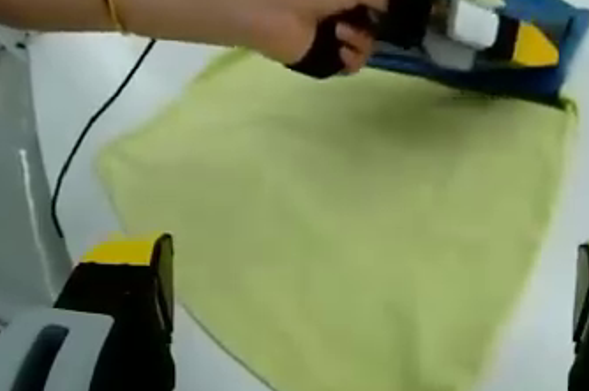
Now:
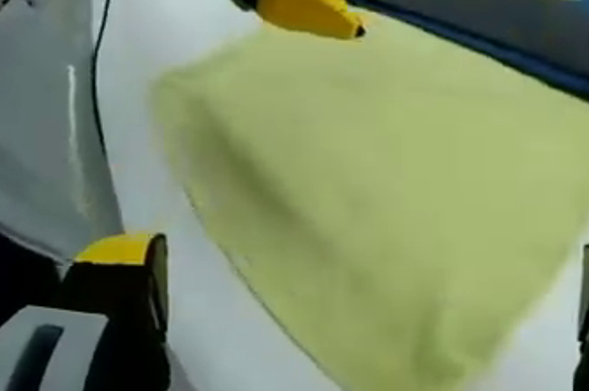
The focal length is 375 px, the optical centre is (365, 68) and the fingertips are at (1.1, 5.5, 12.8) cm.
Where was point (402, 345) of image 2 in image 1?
[384, 373]
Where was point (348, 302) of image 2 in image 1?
[319, 338]
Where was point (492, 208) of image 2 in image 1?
[448, 223]
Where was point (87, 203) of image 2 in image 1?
[50, 281]
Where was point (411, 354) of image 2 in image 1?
[396, 380]
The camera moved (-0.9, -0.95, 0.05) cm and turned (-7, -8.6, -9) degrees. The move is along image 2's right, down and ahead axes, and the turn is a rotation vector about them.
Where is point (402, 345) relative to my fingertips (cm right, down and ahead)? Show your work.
Match in image 1: (384, 373)
Lens distortion: too large to triangulate
Depth ≈ 14.4 cm
Right of the camera ≈ 1.8 cm
Down from the camera ≈ 13.4 cm
Offset = (right, down, depth) - fingertips = (1.8, 13.4, 14.4) - (1.1, 5.5, 12.8) = (0.7, 7.9, 1.6) cm
Would closing now pinch that exact spot? no
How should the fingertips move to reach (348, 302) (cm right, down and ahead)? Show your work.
Match in image 1: (319, 338)
Lens distortion: too large to triangulate
Depth ≈ 16.7 cm
Right of the camera ≈ -0.9 cm
Down from the camera ≈ 12.1 cm
Offset = (right, down, depth) - fingertips = (-0.9, 12.1, 16.7) - (1.1, 5.5, 12.8) = (-2.0, 6.6, 3.9) cm
Would closing now pinch that exact spot? no
